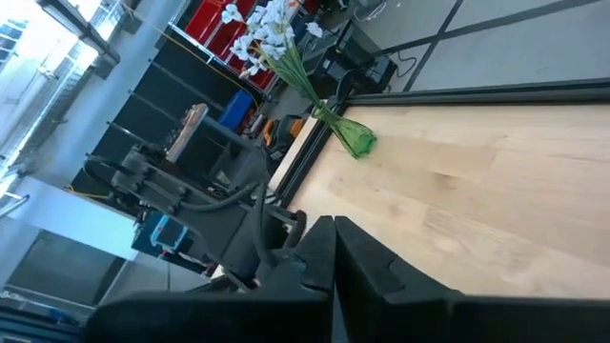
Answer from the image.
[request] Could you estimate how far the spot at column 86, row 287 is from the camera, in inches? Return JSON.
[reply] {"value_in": 184.0}
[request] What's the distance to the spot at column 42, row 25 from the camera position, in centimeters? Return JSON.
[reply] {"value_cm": 314.7}
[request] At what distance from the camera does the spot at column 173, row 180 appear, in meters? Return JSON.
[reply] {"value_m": 0.361}
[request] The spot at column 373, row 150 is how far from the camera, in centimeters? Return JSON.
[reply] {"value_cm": 58.8}
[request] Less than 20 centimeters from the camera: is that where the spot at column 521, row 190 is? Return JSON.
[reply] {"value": false}
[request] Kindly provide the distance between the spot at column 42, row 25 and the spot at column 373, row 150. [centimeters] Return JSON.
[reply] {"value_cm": 410.6}
